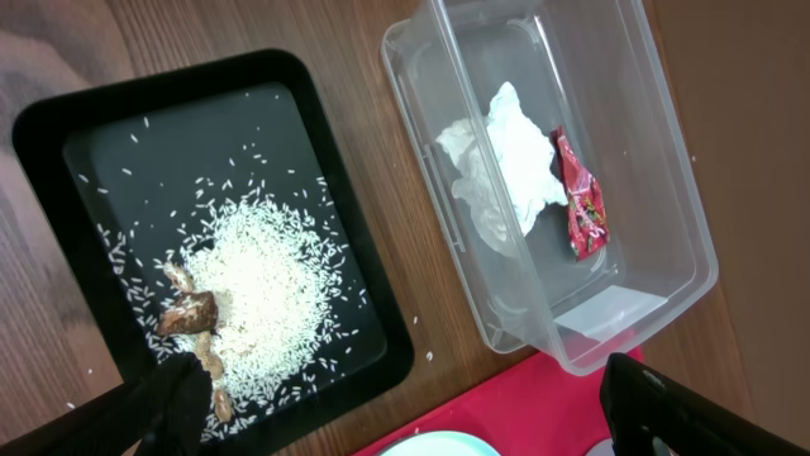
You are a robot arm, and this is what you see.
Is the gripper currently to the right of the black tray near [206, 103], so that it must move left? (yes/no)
Yes

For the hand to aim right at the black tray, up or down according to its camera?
Head up to aim at the black tray.

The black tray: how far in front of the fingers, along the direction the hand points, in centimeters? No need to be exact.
It's 25cm.

